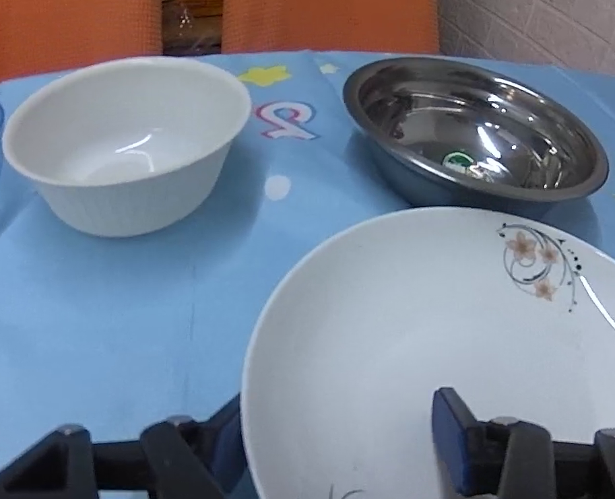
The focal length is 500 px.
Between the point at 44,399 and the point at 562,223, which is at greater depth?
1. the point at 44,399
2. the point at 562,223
2

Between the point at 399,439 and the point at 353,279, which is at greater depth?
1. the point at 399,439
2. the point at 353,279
2

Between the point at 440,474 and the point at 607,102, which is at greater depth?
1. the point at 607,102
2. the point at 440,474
1

